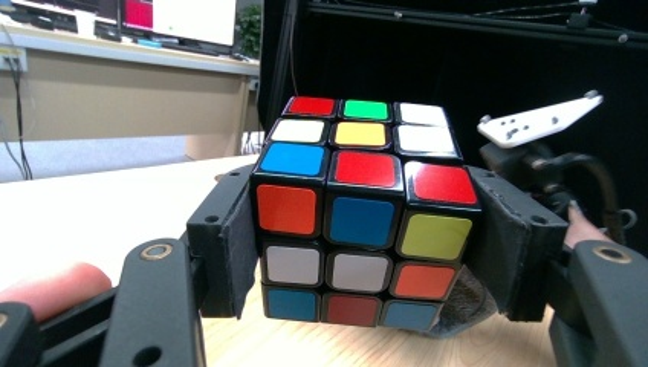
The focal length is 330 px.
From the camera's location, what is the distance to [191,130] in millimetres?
1780

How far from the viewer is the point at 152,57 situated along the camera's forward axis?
1.476 m

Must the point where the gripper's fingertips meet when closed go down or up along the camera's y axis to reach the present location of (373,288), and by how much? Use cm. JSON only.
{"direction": "down", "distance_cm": 2.5}

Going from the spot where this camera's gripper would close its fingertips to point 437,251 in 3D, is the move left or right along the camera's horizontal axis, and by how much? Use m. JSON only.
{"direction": "right", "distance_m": 0.021}

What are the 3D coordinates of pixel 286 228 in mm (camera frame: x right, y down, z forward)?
(-10, 13, 94)

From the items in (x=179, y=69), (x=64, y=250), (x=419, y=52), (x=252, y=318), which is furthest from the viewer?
(x=179, y=69)

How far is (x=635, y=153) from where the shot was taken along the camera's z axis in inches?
36.62

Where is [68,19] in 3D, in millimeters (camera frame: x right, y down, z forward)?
(-1081, -695, 1396)

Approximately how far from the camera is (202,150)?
1.893 metres

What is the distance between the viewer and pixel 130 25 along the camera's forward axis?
171.1 cm

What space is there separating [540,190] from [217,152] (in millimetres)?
1913

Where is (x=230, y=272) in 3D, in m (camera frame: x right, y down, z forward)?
(-0.021, 0.021, 0.077)

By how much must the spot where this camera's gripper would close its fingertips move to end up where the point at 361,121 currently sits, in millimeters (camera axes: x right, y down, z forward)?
(3, -28, 5)

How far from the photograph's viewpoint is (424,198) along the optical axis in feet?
0.278

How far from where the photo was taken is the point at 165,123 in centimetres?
164.8

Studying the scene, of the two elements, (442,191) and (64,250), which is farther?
(64,250)

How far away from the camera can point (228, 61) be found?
5.833 feet

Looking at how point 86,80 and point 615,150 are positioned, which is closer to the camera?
point 615,150

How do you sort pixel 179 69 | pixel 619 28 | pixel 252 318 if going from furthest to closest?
pixel 179 69 > pixel 619 28 > pixel 252 318

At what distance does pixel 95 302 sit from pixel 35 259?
0.938 ft

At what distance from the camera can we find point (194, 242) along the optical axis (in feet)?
0.246

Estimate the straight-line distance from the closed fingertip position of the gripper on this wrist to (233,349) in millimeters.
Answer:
183

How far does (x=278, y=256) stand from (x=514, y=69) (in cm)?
123.9

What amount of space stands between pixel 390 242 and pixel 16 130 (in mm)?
1614

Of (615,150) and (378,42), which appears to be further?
(378,42)

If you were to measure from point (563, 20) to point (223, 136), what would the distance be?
1.645 metres

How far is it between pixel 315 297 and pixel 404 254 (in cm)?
3.3
